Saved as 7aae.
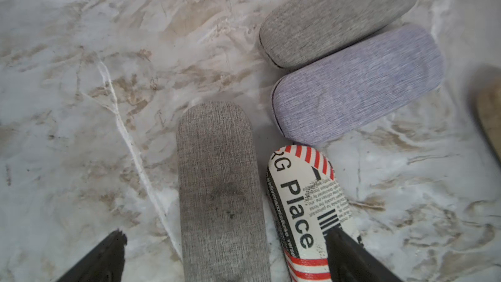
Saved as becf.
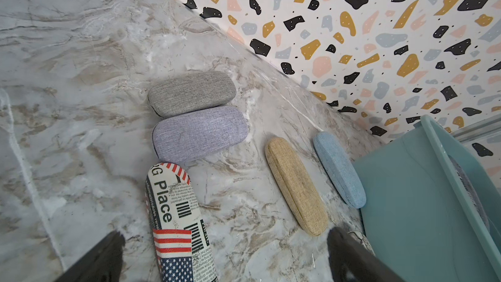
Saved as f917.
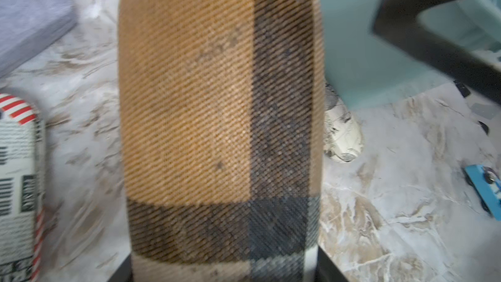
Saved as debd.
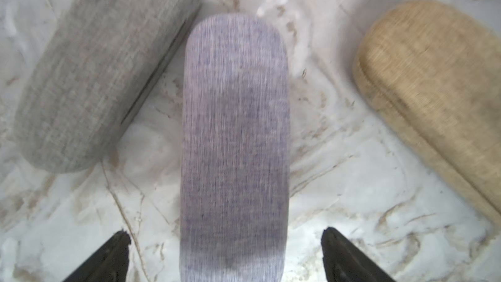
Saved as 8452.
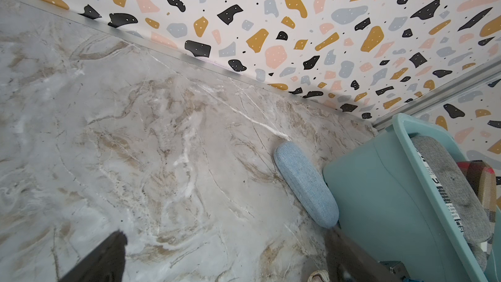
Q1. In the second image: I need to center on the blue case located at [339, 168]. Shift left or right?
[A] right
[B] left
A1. [A]

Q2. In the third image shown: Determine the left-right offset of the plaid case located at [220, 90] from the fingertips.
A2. left 0.1 cm

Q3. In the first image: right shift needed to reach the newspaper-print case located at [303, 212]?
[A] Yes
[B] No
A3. [A]

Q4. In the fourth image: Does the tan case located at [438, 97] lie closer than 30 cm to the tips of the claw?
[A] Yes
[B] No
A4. [A]

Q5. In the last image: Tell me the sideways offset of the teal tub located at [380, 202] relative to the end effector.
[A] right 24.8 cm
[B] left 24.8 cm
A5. [A]

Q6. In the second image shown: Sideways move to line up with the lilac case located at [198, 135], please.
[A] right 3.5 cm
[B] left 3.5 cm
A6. [B]

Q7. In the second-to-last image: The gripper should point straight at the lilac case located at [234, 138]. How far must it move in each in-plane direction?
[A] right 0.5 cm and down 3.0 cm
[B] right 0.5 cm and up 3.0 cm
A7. [B]

